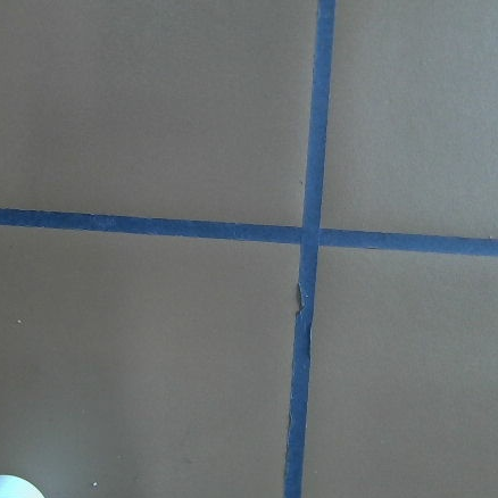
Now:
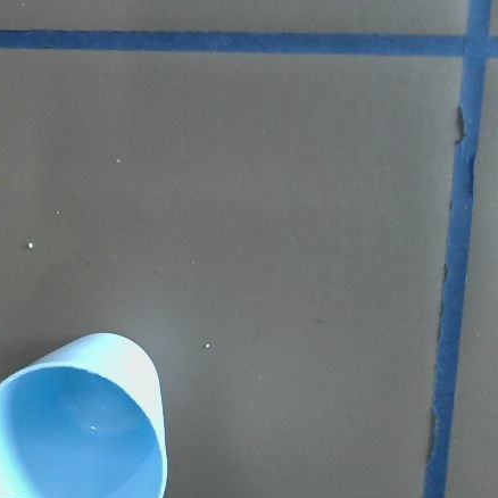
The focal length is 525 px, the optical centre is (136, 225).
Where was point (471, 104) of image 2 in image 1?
[307, 282]
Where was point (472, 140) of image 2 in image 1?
[308, 311]
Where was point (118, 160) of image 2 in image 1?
[19, 320]
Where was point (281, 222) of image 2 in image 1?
[157, 376]
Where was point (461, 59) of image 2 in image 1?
[298, 246]
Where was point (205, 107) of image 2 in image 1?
[94, 277]
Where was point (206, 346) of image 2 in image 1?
[93, 484]
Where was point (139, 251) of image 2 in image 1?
[36, 400]
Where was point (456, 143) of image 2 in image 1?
[296, 314]
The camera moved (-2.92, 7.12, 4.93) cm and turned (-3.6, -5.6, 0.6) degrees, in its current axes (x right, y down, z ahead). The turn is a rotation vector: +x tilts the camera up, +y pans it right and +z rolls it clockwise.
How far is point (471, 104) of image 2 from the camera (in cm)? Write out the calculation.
In image 1: (307, 282)
Lens distortion: small
Corrected for the turn = (307, 282) rotated by (3.6, 5.6, -0.6) degrees = (365, 248)
Shift in y = 248 − 104 = 144 px
Pixels from centre = 248 − 225 = 23 px
Depth = (focal length × move down − pixels from centre × move ahead) ÷ shift = (525 × 7.12 − 23 × 4.93) ÷ 144 = (3738 − 113.39) ÷ 144 = 3624.61 ÷ 144 = 25.2 cm
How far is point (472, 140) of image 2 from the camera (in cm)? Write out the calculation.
In image 1: (308, 311)
Lens distortion: small
Corrected for the turn = (308, 311) rotated by (3.6, 5.6, -0.6) degrees = (366, 278)
Shift in y = 278 − 140 = 138 px
Pixels from centre = 278 − 225 = 53 px
Depth = (focal length × move down − pixels from centre × move ahead) ÷ shift = (525 × 7.12 − 53 × 4.93) ÷ 138 = (3738 − 261.29) ÷ 138 = 3476.71 ÷ 138 = 25.2 cm
